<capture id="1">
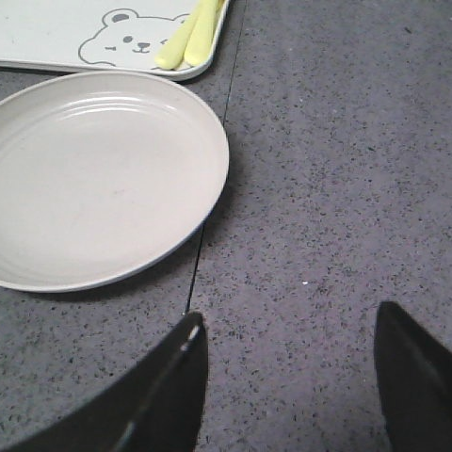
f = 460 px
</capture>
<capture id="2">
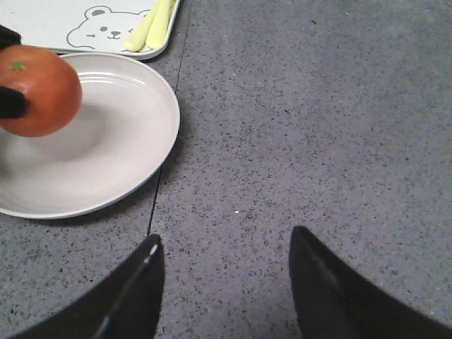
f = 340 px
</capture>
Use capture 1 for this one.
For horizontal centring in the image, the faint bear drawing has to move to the right.
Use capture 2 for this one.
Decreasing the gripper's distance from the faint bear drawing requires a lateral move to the left.
